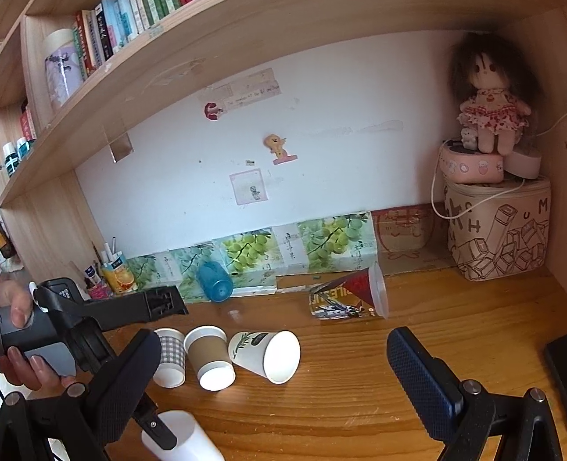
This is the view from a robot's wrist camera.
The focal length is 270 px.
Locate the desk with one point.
(359, 424)

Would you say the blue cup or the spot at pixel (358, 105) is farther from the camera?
The blue cup is deeper.

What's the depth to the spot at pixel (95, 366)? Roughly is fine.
Roughly 6 inches.

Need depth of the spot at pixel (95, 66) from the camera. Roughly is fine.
Approximately 13 inches.

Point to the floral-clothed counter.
The camera can't see the floral-clothed counter from here.

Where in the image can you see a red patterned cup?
(352, 297)

